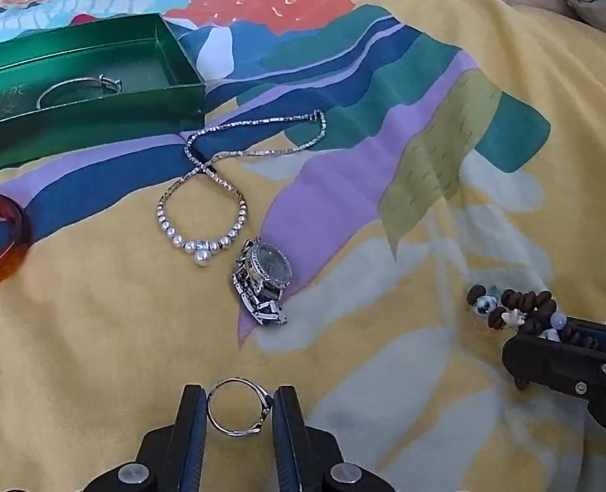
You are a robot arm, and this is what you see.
How far is the point at (112, 251) from where the picture was taken? Round it. Spell it out. -> seventeen centimetres
Verify: the silver watch at (263, 279) has smaller depth from the camera than the point at (93, 166). Write 1 for yes and 0 for no. -> 1
how far the green tray at (23, 136) from the silver watch at (263, 279)
Round it. Spell it out. -> eighteen centimetres
Tell me the distance from the viewpoint to the green tray at (23, 136). Round it. Spell it out. -> twenty centimetres
How much more distant from the viewpoint is the point at (443, 141) than the point at (290, 333)? Round it. Spell it out. -> nine centimetres
Is the camera more than 40 centimetres away from the point at (360, 269)? Write 1 for yes and 0 for no. -> 0
Estimate how far from the lens the point at (132, 299) is. Round it. Spell it out. -> sixteen centimetres
